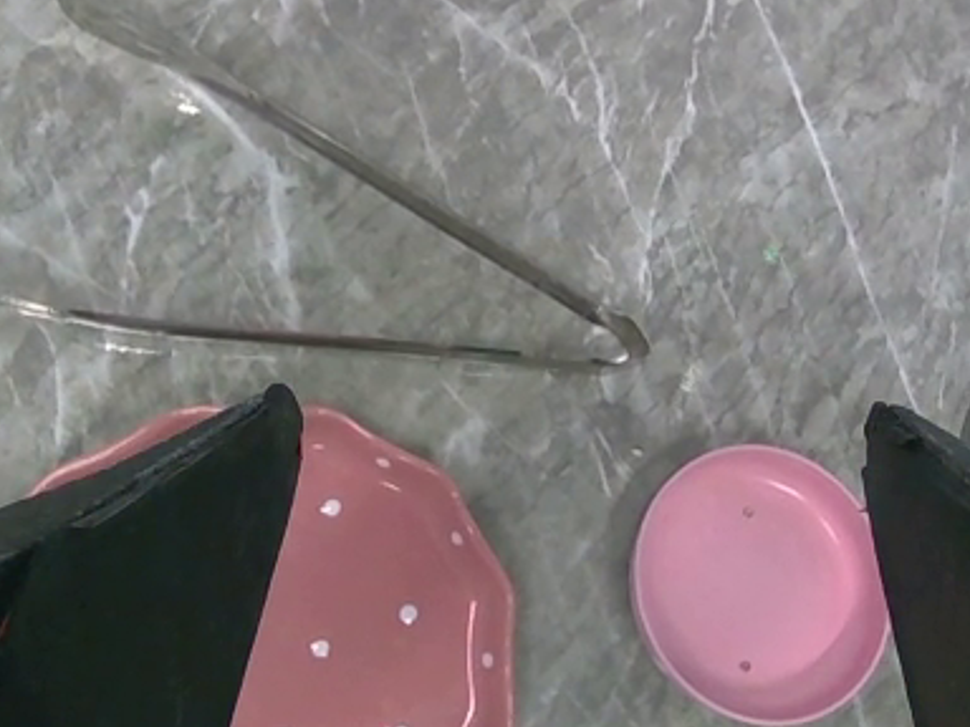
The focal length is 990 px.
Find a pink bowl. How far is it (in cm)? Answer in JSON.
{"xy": [759, 602], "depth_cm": 41.8}
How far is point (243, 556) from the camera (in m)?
0.129
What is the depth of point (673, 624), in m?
0.402
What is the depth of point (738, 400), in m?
0.448
